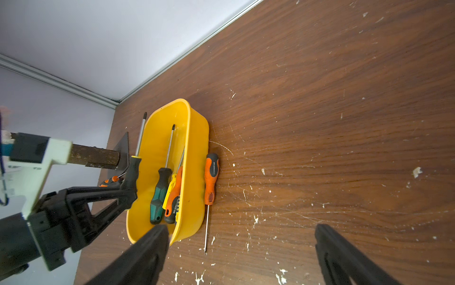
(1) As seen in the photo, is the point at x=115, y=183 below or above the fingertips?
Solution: Above.
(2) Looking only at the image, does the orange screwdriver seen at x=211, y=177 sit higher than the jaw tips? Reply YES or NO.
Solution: YES.
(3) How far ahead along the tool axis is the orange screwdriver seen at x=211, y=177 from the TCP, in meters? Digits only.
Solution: 0.166
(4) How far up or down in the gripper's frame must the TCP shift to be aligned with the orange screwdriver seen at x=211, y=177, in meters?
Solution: 0.090 down
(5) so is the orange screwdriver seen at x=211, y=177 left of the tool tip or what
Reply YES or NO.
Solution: YES.
